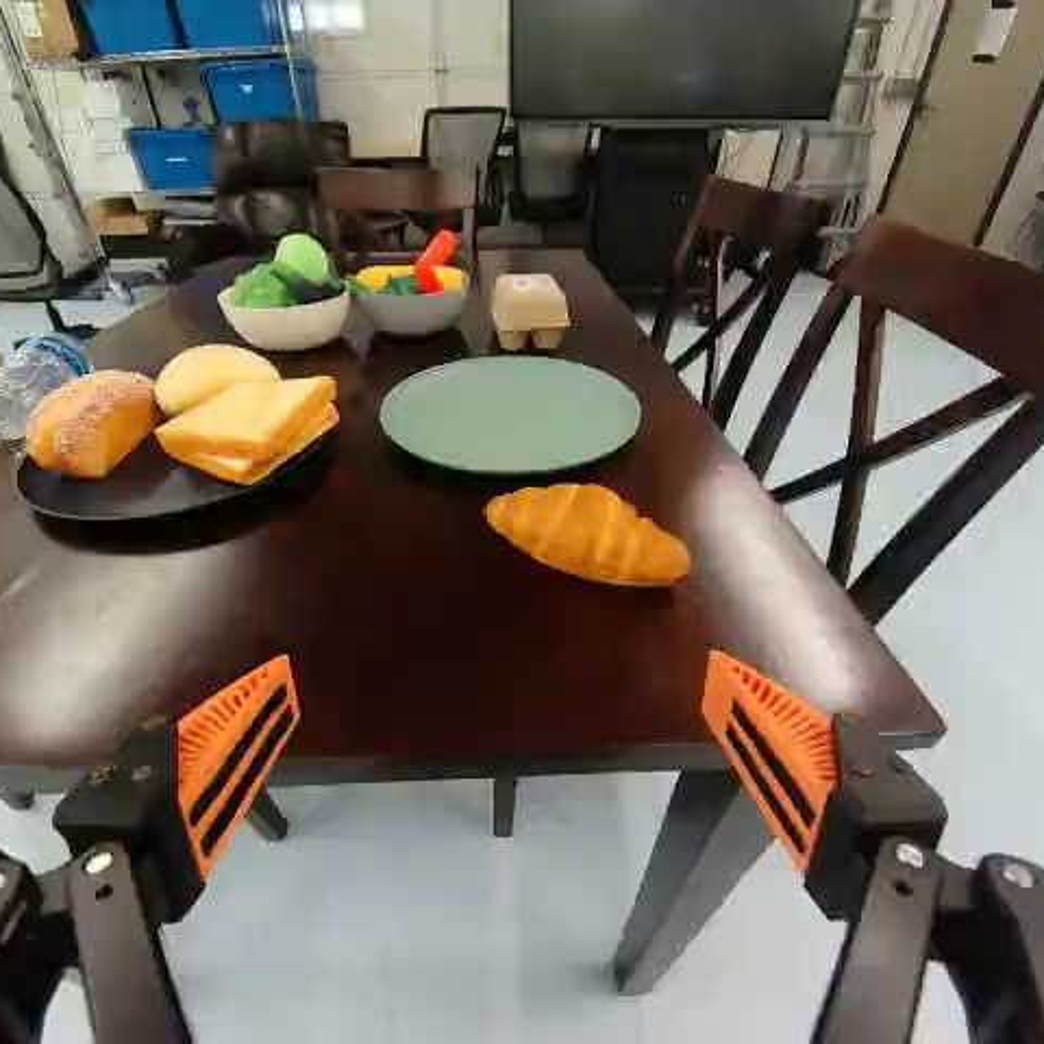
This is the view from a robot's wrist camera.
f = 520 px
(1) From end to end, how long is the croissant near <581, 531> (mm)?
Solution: Approx. 137mm
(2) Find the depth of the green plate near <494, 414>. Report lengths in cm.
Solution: Approx. 52.3cm
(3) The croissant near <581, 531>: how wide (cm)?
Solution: Approx. 6.1cm
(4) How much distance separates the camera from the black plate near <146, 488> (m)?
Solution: Approx. 0.427m
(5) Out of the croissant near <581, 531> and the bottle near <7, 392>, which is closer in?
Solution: The croissant
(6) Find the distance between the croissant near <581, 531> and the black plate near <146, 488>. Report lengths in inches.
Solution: Approx. 14.1in
